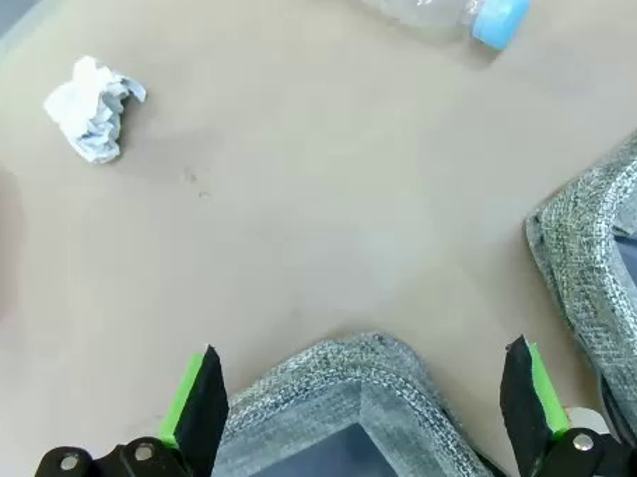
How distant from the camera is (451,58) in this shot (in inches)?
9.52

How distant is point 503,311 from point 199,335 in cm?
15.2

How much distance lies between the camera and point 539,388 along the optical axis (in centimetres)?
11.0

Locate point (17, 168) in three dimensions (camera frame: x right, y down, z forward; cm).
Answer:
(-19.7, -4.4, 28.9)

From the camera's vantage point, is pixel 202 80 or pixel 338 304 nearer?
pixel 338 304

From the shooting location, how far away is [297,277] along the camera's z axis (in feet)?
0.811

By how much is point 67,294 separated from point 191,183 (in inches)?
4.00

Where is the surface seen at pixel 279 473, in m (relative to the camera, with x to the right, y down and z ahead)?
(-0.020, 0.117, 0.235)

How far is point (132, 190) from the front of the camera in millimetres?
270

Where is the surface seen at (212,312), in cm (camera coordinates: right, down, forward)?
(-5.4, 3.8, 25.4)

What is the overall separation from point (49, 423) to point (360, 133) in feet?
0.825

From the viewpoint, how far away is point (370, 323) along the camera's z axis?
9.39 inches

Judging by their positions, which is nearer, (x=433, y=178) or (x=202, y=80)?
(x=433, y=178)

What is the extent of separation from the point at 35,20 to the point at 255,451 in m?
0.317

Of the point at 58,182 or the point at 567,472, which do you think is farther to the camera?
the point at 58,182

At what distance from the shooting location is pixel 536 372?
11.5 cm

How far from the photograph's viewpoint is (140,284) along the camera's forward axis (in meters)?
0.264

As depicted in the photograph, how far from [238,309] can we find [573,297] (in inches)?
6.18

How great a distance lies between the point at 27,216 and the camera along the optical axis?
284mm

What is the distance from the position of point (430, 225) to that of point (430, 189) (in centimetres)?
1.8

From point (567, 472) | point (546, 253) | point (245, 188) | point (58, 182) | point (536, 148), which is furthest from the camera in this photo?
point (58, 182)

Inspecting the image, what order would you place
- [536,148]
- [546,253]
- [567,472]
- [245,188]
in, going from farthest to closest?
[245,188], [536,148], [546,253], [567,472]

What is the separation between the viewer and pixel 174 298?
259 millimetres
